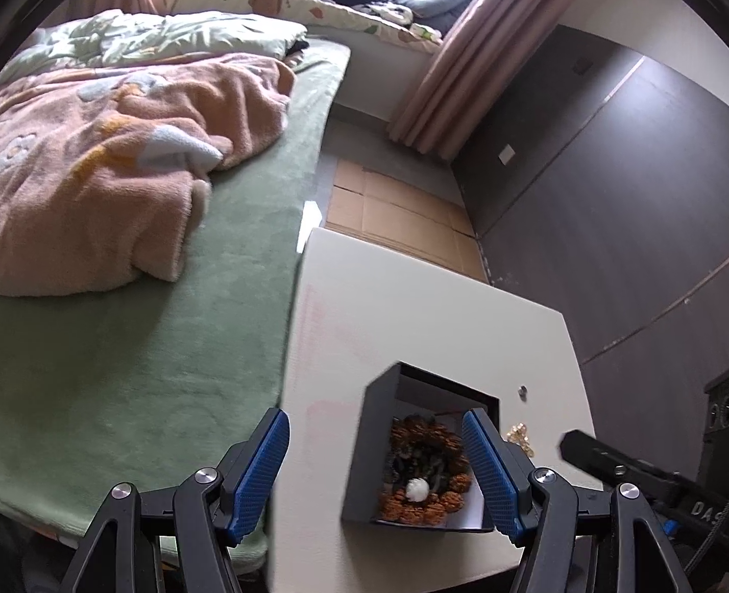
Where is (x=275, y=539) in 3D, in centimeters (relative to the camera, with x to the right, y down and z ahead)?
(-6.4, 16.5, 16.3)

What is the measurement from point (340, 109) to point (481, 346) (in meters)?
1.64

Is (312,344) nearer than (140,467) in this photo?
No

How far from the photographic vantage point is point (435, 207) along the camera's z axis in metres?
1.40

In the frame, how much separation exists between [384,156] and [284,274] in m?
1.41

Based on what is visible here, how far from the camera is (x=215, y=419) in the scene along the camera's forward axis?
0.20 meters

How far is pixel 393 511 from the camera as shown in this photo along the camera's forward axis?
18.6cm

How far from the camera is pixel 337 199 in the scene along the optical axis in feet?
3.78

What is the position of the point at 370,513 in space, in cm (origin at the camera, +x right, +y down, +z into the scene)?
(0.3, 12.7, 15.4)

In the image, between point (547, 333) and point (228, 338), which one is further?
point (547, 333)

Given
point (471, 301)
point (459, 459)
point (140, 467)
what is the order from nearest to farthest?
point (140, 467) < point (459, 459) < point (471, 301)

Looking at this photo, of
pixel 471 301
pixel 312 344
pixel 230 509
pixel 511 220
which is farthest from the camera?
pixel 511 220

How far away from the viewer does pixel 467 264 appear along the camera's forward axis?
1.23 metres

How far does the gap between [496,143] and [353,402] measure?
62.03 inches

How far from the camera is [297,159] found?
1.415 ft

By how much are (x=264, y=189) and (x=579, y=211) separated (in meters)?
0.97

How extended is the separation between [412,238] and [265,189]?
35.10 inches

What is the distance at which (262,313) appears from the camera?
10.50 inches

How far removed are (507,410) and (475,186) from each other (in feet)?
4.68

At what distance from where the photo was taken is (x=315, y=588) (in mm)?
147

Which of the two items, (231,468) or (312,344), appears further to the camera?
(312,344)

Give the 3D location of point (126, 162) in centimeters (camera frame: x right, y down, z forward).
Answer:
(-20.2, -12.1, 19.4)

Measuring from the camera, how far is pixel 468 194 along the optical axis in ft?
5.03
